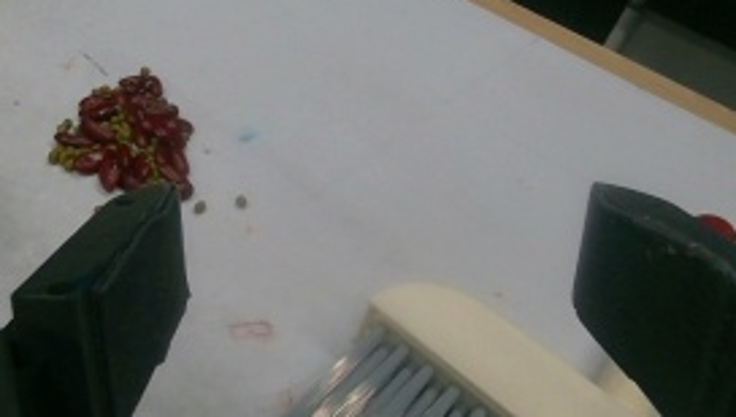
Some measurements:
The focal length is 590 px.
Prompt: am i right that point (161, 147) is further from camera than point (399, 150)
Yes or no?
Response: No.

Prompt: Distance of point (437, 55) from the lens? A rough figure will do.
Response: 38 cm.

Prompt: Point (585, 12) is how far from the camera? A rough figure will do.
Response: 162 cm.

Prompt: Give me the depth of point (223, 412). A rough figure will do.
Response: 17 cm.

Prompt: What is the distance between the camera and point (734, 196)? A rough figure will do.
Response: 35 cm.

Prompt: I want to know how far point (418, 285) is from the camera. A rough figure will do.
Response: 20 cm.

